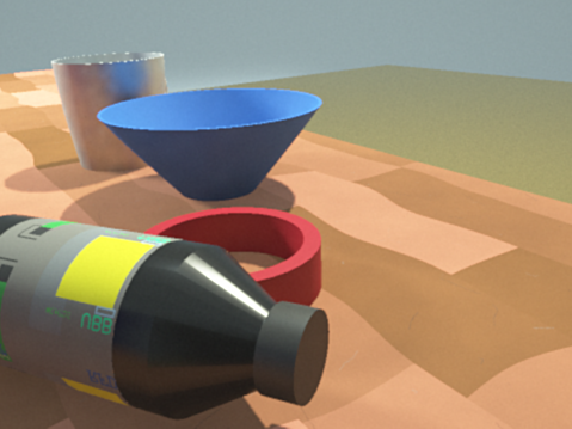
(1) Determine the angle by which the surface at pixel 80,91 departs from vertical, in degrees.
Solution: 4 degrees
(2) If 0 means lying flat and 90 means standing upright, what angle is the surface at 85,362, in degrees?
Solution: 89 degrees
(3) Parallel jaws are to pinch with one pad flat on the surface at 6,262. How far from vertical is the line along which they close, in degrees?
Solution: 37 degrees
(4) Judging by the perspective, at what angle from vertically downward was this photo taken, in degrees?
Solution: 69 degrees
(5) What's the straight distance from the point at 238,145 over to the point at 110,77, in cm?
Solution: 16cm
